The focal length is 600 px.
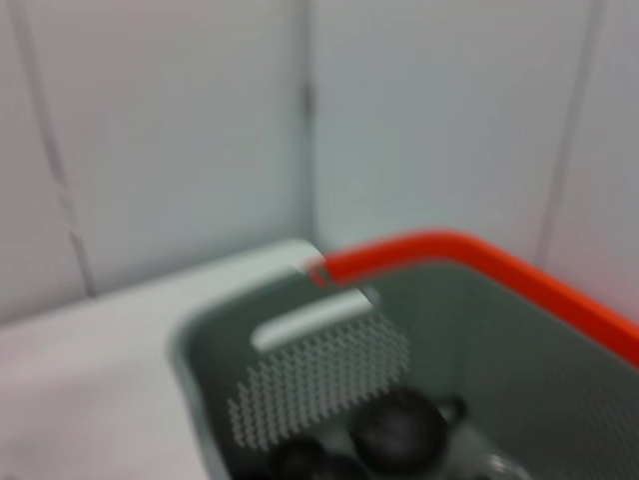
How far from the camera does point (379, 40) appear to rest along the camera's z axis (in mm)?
616

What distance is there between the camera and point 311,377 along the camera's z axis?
1.646 feet

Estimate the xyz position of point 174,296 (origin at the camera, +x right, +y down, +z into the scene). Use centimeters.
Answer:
(-18.1, 6.3, 72.5)

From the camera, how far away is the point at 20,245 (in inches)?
27.30

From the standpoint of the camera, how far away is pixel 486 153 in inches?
20.81

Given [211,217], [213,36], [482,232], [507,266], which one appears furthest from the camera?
[211,217]

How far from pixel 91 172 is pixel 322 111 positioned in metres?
0.280

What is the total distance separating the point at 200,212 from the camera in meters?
0.785

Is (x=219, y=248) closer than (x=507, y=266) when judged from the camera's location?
No

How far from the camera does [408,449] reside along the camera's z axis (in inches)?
19.22

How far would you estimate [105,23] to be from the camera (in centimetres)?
62.2

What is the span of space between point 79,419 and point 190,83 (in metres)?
0.376

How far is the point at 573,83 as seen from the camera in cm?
43.6

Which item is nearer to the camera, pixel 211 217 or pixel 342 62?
pixel 342 62

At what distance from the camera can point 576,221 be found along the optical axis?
46.9 centimetres

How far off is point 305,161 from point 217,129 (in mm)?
133

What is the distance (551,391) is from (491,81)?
249 millimetres

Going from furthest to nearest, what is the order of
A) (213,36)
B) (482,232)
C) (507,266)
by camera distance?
(213,36) → (482,232) → (507,266)

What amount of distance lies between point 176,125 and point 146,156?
0.167 ft

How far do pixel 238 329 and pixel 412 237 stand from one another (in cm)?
15.9

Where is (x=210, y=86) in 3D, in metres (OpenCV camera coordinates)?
(-0.134, -0.182, 0.706)

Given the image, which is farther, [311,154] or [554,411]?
[311,154]

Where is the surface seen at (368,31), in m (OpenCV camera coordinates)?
(0.045, -0.218, 0.626)
